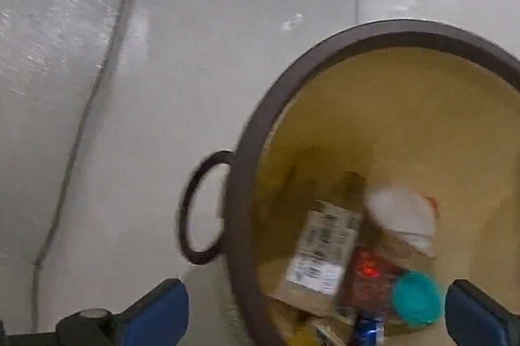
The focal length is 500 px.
| the teal lid located at (417, 299) z distance from camera | 43 cm |
| the teal lid located at (417, 299) measured width | 5 cm |
